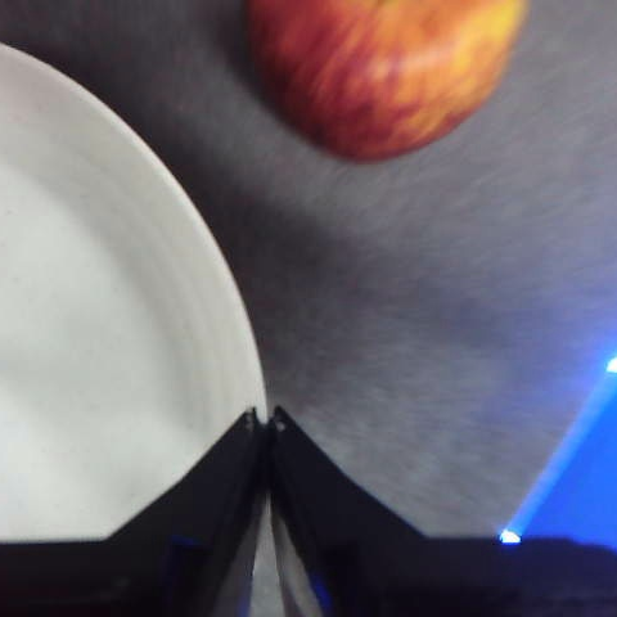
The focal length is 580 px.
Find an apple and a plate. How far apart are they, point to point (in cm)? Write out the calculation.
Apple: pixel (375, 77), depth ≈ 15.1 cm
Plate: pixel (50, 343), depth ≈ 17.5 cm
Offset across the image ≈ 11.6 cm
Depth offset = 17.5 - 15.1 = 2.4 cm
Total distance = √(offset across the image² + depth offset²) = √(11.6² + 2.4²) = 11.8 cm
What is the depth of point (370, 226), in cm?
19.2
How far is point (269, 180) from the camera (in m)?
0.20
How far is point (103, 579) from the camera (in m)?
0.05
